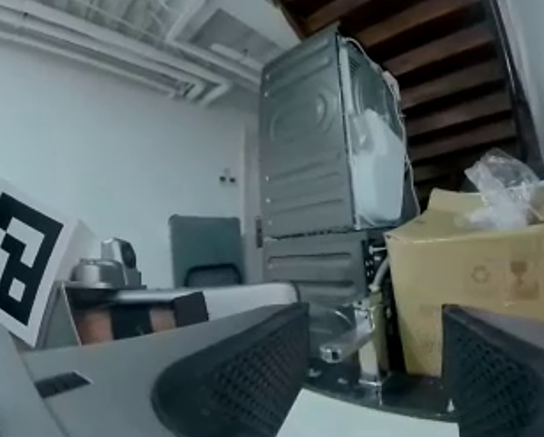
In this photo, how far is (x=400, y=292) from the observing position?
0.79m

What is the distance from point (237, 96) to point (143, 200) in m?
2.04

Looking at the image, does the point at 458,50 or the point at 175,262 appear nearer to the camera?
the point at 458,50

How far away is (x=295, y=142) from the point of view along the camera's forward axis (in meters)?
1.71

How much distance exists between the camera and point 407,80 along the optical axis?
99.72 inches

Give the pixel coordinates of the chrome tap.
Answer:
(370, 349)

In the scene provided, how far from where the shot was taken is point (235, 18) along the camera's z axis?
2.57 meters

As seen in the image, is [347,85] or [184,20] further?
[184,20]

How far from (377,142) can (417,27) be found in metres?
1.68

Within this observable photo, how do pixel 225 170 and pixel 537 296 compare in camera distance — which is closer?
pixel 537 296

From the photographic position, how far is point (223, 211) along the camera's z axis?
163.73 inches

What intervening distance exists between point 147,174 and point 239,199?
4.452 feet

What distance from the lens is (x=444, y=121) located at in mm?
2643

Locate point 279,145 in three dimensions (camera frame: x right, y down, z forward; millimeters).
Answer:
(39, -489, 1819)

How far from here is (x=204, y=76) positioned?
3.44 meters

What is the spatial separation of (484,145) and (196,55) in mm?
3940

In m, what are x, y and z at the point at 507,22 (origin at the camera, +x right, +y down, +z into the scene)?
(2.086, -1.867, 1.394)

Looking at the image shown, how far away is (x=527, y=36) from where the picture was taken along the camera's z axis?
117.6 cm
